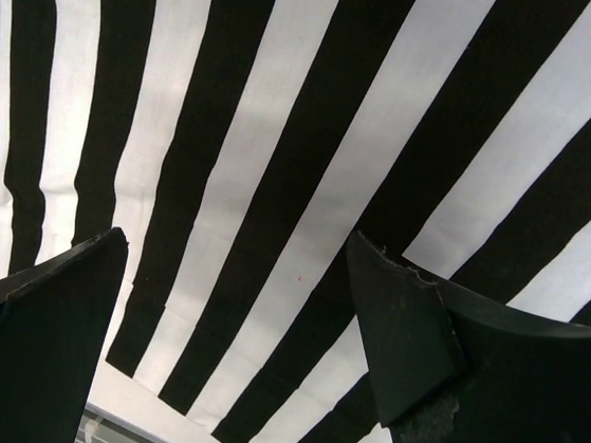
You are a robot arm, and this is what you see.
Q1. In this picture, how far from the camera is the striped cloth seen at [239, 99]?
[A] 22.7 cm
[B] 34.5 cm
[C] 52.5 cm
[D] 14.9 cm
A1. D

Q2. Need the left-right offset of the striped cloth wrt the fingertips. In centimeters, please.
A2. 0.1 cm right

